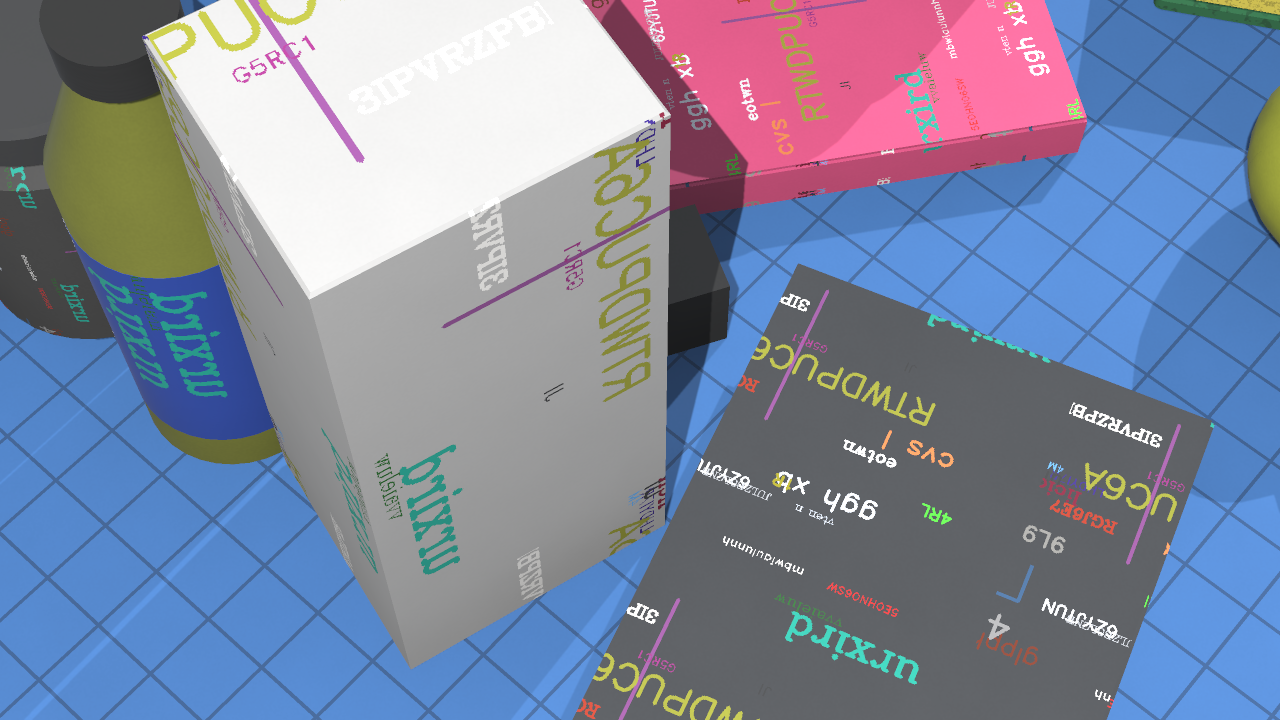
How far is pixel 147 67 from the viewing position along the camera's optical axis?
45.1cm

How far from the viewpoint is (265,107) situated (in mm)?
409

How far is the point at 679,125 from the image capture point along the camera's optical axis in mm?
619

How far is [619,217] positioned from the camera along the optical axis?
42.9cm

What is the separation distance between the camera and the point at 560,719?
548 millimetres

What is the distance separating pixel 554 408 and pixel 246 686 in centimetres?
13.3

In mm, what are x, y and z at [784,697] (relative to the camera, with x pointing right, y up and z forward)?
(36, -84, 527)

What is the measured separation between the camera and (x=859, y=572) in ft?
1.78

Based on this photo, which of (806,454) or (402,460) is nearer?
(402,460)

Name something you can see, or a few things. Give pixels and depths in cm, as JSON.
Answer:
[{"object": "box", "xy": [441, 281], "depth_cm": 41.0}]

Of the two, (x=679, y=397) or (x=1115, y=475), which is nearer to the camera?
(x=1115, y=475)

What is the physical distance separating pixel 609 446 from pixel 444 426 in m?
0.07

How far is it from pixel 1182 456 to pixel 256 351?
0.24 metres

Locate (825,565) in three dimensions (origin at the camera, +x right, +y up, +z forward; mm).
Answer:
(48, -53, 544)

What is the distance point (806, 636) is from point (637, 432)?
70 mm

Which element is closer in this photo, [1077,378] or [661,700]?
[661,700]

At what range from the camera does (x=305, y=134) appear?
0.41 m

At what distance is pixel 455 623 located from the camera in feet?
1.79
